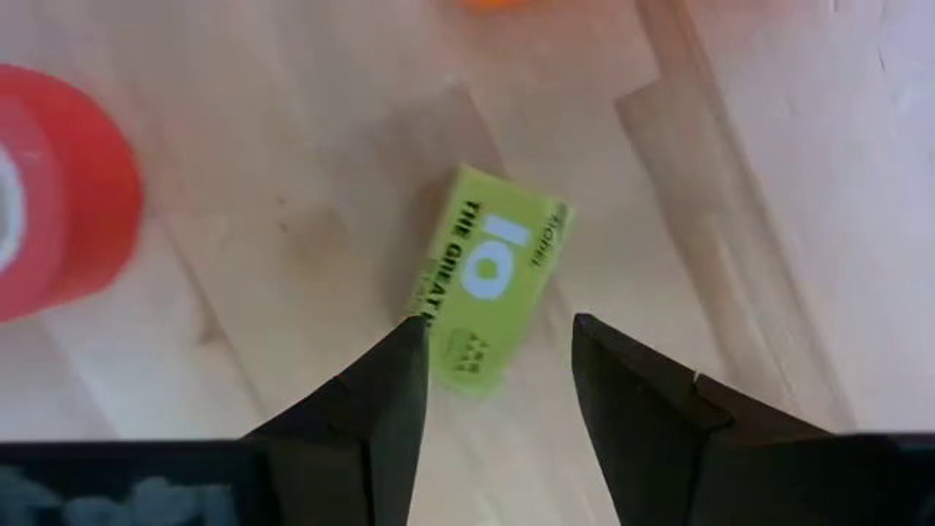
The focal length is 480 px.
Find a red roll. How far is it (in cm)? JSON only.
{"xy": [59, 190], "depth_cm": 10.1}
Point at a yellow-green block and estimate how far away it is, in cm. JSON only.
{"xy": [490, 298], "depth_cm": 11.8}
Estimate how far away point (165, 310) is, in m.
0.130
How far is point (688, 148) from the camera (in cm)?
11.8
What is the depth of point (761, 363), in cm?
12.8
